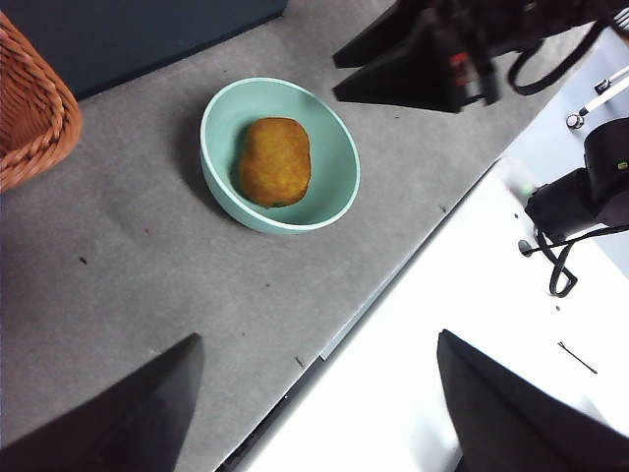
Where does the teal-green bowl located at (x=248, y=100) sit laterally compared with the fingertips in cm? Answer in a sentence.

The left/right displacement of the teal-green bowl relative to the tool tip is 5.7 cm left.

Vertically, in the gripper's view, how far is the teal-green bowl from the jaws' center line in cm? Answer in a sentence.

The TCP, moving up or down in the tool frame to center on the teal-green bowl, needs to go 4.9 cm up.

